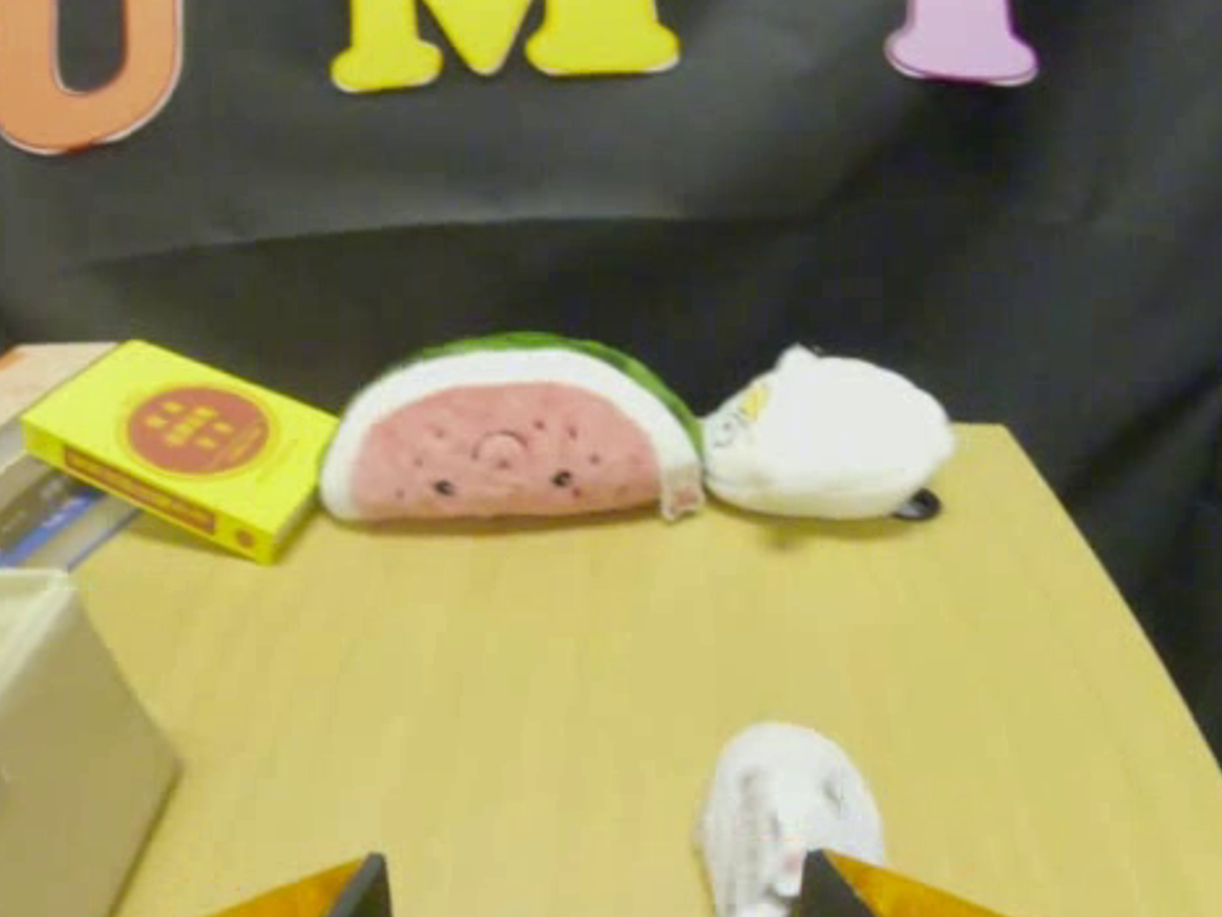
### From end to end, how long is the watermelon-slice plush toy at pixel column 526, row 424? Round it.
about 27 cm

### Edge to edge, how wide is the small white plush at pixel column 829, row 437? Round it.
about 19 cm

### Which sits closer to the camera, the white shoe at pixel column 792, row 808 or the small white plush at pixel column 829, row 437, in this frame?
the white shoe

